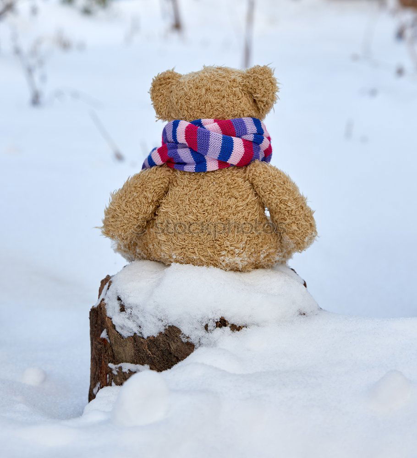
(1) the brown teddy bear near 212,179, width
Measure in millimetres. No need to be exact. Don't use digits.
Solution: Two hundred fifty-five millimetres
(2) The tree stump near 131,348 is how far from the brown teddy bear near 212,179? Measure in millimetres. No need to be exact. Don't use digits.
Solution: Two hundred thirty-seven millimetres
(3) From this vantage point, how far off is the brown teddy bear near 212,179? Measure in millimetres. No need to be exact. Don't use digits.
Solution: Nine hundred fifty millimetres
